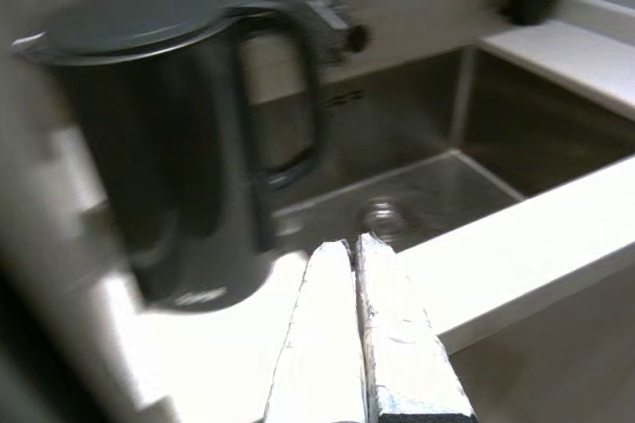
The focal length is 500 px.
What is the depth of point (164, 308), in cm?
43.8
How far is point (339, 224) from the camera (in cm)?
86.4
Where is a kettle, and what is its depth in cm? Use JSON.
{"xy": [140, 58], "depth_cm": 29.0}
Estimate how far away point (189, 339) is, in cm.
41.7
